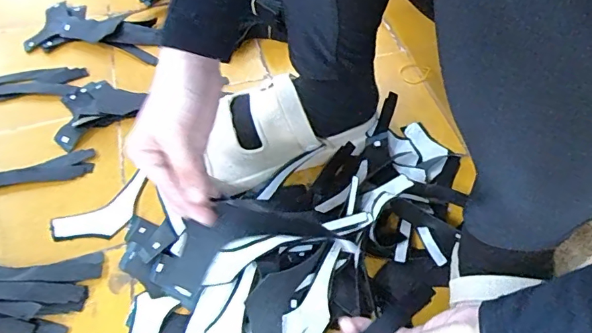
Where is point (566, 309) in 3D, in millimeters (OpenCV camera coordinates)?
(160, 84, 258)

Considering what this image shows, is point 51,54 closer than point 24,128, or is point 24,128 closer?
point 24,128

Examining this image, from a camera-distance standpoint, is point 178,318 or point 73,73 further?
point 73,73

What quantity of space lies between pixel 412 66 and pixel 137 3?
44.5 centimetres

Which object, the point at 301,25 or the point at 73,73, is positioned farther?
the point at 73,73

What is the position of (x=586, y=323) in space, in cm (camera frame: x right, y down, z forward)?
(16.4, 8.8, 24.6)

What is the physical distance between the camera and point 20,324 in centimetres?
43.8

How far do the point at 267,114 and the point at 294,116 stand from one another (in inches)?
1.06

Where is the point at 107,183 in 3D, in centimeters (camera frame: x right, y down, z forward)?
(-21.1, 1.8, 53.7)

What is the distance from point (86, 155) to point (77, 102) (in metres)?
0.096

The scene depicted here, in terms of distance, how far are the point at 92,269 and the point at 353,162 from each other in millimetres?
296

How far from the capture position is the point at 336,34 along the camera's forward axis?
355 millimetres

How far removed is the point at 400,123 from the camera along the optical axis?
0.622 meters

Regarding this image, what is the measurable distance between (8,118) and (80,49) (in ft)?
0.433

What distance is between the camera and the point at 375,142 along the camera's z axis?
0.538 metres

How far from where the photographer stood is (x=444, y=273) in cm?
45.4

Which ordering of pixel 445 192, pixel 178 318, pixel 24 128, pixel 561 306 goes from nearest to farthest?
pixel 561 306
pixel 178 318
pixel 445 192
pixel 24 128

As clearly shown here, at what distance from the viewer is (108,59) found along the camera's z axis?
2.117 feet

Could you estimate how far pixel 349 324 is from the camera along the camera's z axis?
355 mm

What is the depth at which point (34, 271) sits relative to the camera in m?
0.470

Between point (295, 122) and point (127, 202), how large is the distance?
0.208 m

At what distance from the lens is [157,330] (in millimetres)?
437

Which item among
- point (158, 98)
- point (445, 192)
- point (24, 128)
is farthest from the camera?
point (24, 128)
